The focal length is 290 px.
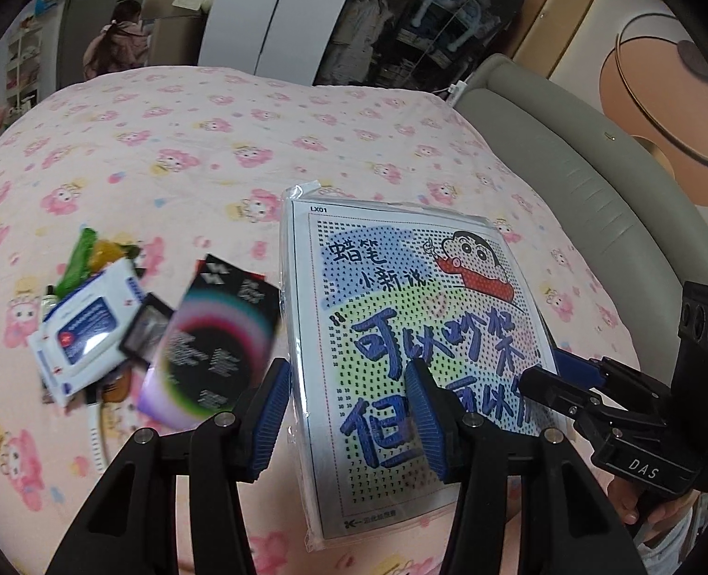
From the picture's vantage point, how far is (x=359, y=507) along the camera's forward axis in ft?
0.28

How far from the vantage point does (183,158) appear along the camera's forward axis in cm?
41.6

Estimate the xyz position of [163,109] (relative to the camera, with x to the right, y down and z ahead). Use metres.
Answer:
(-0.485, -0.463, 0.505)

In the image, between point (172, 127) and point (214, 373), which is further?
point (172, 127)

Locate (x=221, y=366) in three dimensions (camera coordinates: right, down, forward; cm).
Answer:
(-12.2, 7.3, 23.8)

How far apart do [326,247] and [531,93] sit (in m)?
1.30

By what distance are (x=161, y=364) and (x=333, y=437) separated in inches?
7.59

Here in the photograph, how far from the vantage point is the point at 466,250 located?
173 millimetres

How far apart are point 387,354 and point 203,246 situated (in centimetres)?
31.3

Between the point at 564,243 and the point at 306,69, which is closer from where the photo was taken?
the point at 564,243

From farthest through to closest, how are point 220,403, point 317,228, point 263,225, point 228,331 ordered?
1. point 263,225
2. point 228,331
3. point 220,403
4. point 317,228

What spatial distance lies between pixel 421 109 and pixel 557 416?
116.1 centimetres

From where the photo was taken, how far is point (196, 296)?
254mm

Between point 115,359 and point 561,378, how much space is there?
1.165 ft

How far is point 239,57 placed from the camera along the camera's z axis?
1.22 meters

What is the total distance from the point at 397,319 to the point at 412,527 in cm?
27.5

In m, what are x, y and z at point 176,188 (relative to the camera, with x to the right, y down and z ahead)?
(-0.281, -0.160, 0.371)

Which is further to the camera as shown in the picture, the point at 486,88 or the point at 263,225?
the point at 486,88

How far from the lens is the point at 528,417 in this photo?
0.424 ft

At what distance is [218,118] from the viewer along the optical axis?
55.1 cm

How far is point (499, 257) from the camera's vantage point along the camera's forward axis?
18.2 centimetres

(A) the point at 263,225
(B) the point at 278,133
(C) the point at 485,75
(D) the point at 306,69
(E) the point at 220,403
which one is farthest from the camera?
(D) the point at 306,69

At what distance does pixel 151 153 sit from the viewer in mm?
389
